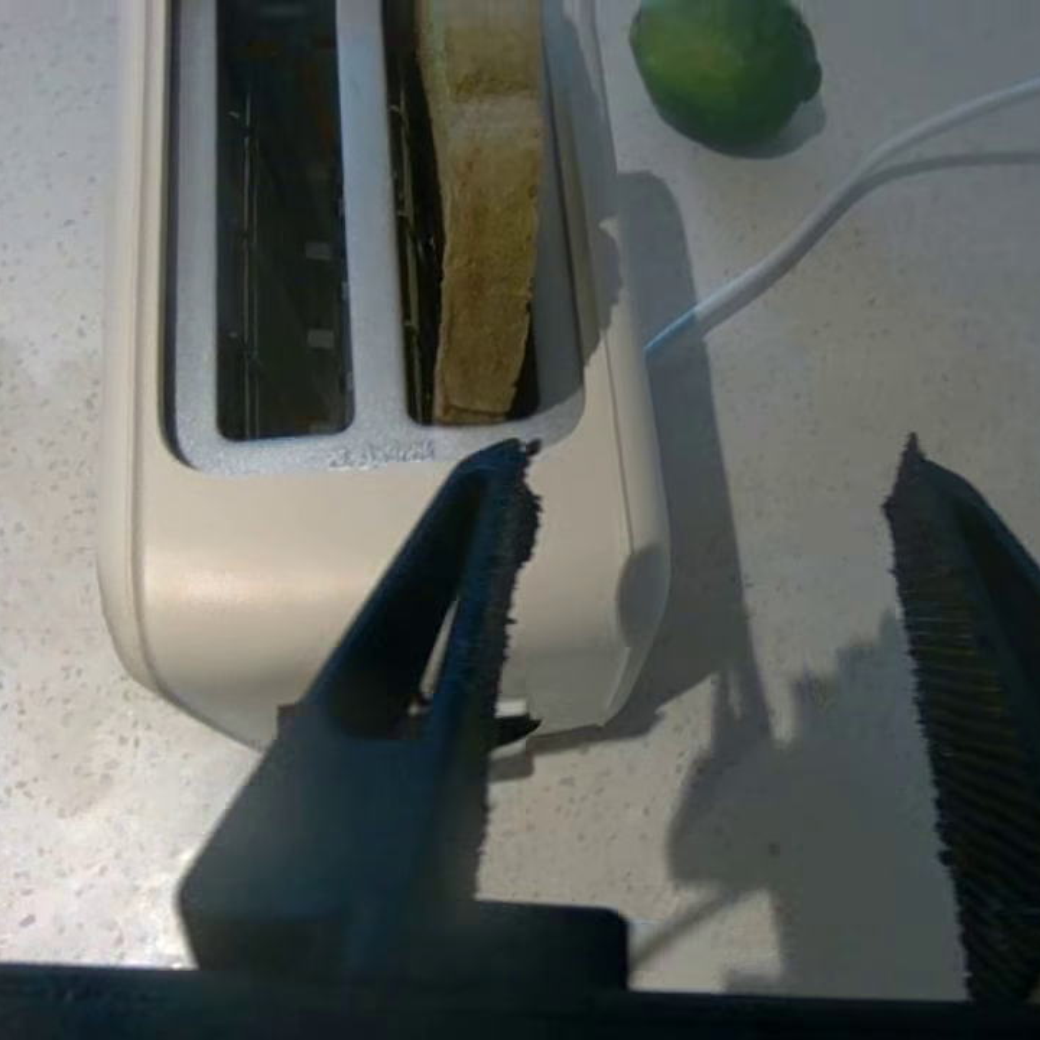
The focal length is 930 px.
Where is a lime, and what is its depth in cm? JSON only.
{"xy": [727, 57], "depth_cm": 39.5}
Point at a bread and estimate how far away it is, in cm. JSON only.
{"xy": [484, 218], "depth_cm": 16.5}
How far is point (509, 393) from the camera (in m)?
0.200
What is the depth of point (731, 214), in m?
0.436
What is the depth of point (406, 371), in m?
0.217
